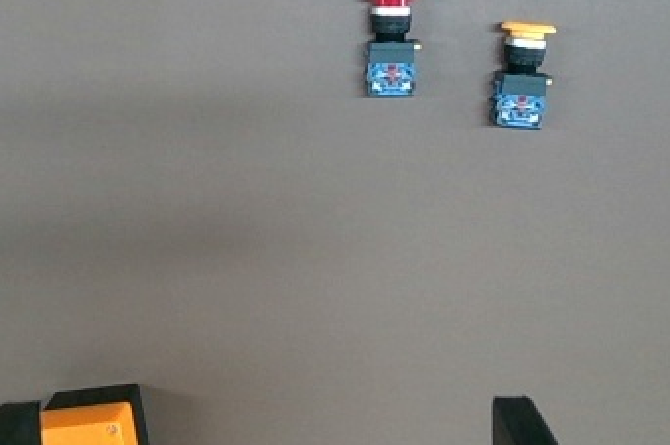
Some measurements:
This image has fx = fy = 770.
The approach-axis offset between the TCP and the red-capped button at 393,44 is 40.1 centimeters.
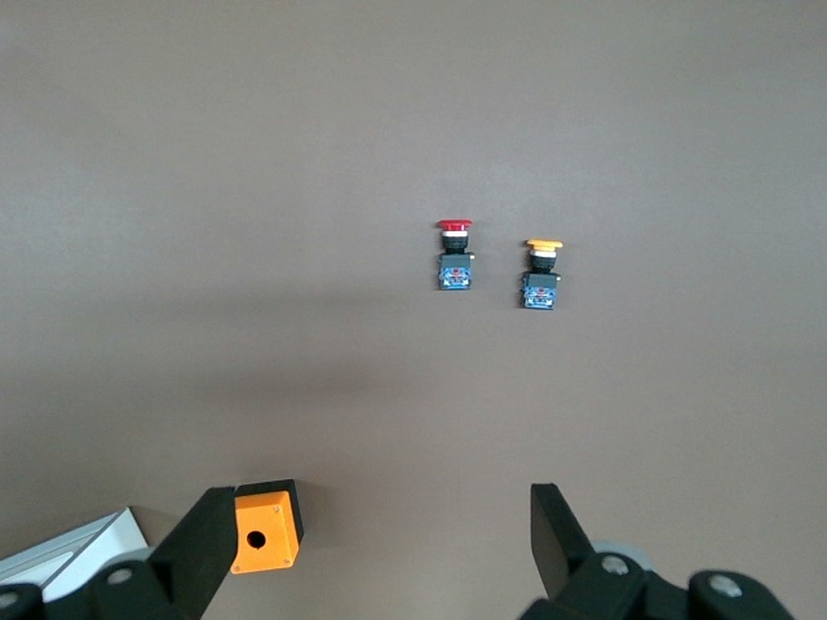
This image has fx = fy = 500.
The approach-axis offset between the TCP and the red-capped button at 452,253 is 41.0 centimeters.
